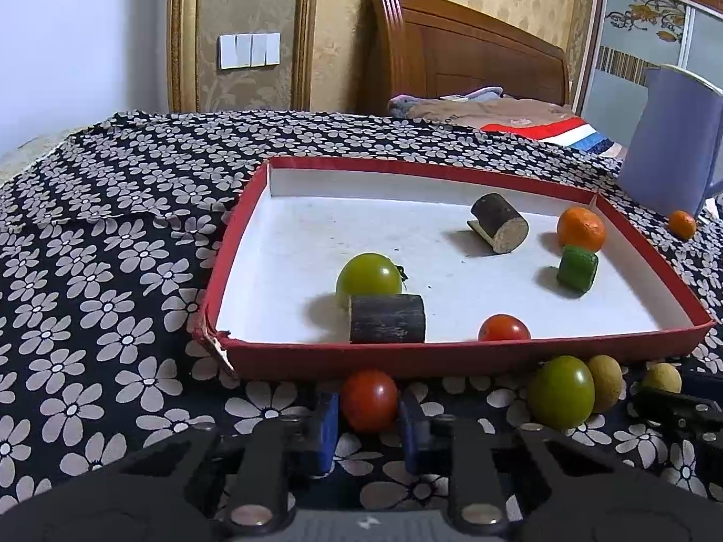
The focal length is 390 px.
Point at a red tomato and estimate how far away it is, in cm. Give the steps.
Location: (370, 393)
Endpoints: (369, 369), (369, 432)
Size in pixels = 432 - 369 = 63 px
True size ~ 2.4 cm
Depth = focal length * true size / size in pixels = 390 * 2.4 / 63 = 14.9 cm
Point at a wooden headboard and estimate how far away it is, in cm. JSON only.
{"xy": [431, 47], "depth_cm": 115.6}
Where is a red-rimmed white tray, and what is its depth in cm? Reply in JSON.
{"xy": [270, 317], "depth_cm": 20.7}
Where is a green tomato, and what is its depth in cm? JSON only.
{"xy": [562, 393], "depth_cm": 16.0}
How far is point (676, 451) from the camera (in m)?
0.148
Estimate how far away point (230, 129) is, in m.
0.473
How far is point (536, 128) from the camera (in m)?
1.244
